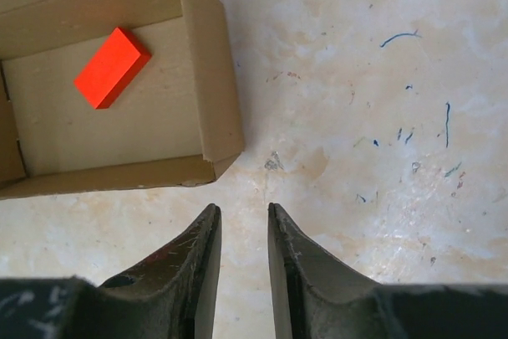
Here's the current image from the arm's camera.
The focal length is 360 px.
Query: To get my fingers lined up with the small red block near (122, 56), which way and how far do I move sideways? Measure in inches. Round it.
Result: My estimate is 3 in left.
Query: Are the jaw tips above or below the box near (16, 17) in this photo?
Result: The jaw tips appear below the box near (16, 17) in the photo.
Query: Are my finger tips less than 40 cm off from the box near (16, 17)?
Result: yes
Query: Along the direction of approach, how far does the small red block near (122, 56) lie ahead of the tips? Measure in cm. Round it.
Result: 12 cm ahead.
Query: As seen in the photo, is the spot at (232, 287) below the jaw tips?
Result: Yes.
